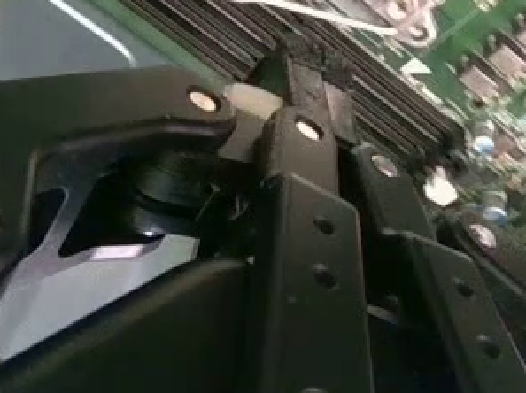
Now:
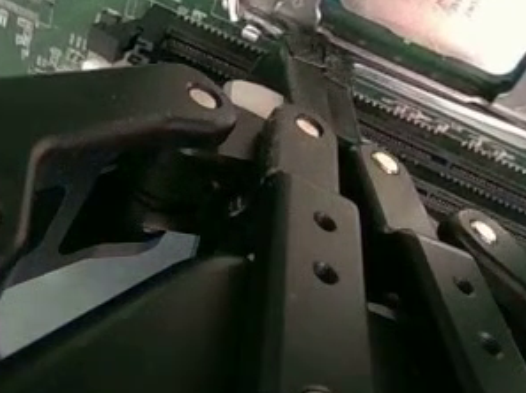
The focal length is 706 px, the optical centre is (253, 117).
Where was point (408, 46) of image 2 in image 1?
out of view
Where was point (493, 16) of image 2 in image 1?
out of view
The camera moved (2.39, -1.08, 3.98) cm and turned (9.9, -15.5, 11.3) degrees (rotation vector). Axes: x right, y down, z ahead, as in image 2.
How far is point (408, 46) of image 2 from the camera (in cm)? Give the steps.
Same point in image 1: out of view, so can't triangulate
Depth by eye ~ 14.6 cm
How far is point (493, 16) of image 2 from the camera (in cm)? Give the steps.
Same point in image 1: out of view, so can't triangulate
Depth by eye ~ 13.4 cm
